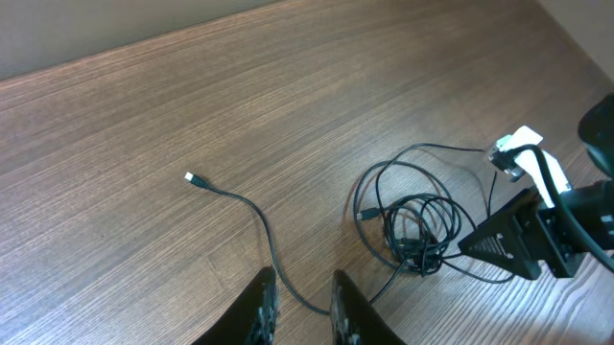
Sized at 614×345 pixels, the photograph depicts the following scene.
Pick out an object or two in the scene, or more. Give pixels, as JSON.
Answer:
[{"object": "strand", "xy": [260, 216]}]

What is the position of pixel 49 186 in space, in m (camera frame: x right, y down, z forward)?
(-0.262, 0.013, 0.313)

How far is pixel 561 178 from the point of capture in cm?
31.3

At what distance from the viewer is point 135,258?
0.31 metres

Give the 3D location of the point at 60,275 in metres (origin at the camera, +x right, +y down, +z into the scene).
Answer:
(-0.232, 0.096, 0.289)

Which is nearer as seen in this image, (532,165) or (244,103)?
(532,165)

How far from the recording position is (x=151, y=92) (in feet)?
1.25

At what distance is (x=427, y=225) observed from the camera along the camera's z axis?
1.409 feet

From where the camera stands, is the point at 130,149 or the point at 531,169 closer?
the point at 531,169

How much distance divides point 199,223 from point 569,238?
1.174 feet

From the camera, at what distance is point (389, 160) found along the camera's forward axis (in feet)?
1.48

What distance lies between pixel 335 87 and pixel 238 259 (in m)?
0.28

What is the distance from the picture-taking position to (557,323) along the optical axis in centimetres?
43.8

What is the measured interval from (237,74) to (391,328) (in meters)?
0.38

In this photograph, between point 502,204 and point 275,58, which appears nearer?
point 275,58

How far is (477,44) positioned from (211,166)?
0.58 meters

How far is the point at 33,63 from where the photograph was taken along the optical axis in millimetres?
351

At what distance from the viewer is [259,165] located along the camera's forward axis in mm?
389
